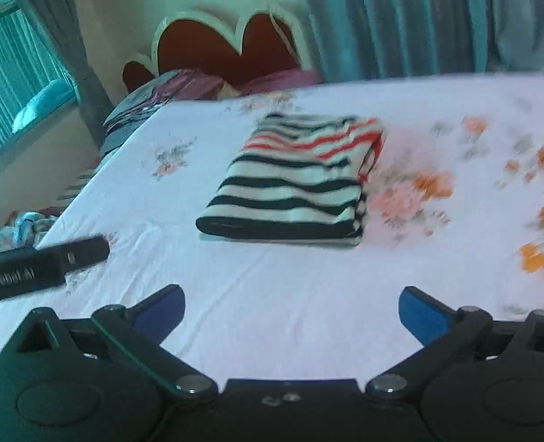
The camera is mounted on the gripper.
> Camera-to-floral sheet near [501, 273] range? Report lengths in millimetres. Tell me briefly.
Its depth is about 256 mm.
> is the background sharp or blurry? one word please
blurry
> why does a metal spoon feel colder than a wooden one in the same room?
metal conducts heat away from your hand faster than wood does.
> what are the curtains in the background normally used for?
they're used to cover a window and block light or give privacy.
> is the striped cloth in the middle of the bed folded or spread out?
folded up
